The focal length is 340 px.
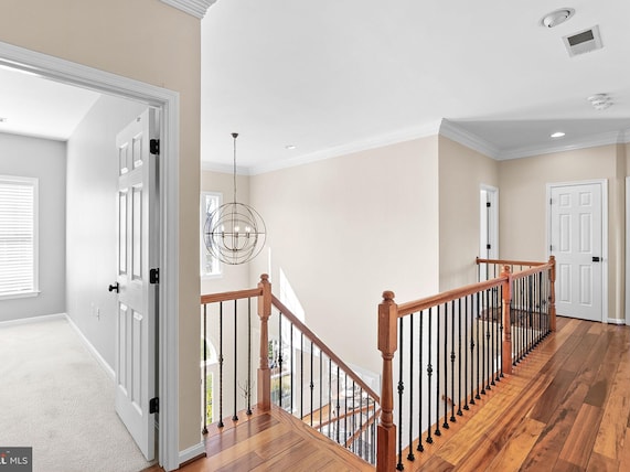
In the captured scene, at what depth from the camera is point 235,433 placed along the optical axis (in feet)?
7.53

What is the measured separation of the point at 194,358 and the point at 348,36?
241cm

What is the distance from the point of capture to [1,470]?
63.5 inches

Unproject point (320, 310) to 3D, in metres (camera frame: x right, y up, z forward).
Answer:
(0.09, -1.28, 5.92)

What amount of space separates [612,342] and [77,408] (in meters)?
5.49

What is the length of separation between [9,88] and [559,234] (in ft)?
23.7

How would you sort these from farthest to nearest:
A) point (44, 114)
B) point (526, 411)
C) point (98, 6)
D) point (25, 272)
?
point (25, 272)
point (44, 114)
point (526, 411)
point (98, 6)

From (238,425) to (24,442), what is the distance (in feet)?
4.38

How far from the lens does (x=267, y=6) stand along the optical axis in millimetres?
2151

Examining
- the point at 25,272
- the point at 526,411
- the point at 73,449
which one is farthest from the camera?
the point at 25,272

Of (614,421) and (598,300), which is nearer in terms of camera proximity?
(614,421)

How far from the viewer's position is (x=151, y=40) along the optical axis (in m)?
1.85

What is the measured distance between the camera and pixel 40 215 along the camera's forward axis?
498 cm

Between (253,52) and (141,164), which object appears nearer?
(141,164)

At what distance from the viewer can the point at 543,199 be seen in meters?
5.51

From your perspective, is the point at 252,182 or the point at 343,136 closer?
the point at 343,136

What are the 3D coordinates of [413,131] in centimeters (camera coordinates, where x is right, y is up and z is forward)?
(131, 139, 461)

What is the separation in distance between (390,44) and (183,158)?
1.76m

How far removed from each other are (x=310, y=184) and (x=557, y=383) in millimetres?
4377

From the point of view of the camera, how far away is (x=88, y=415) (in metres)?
2.49

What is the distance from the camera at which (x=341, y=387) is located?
649cm

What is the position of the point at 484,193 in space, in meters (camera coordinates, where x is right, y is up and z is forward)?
(3.16, 0.79, 6.46)

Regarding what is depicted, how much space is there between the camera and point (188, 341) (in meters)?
2.01
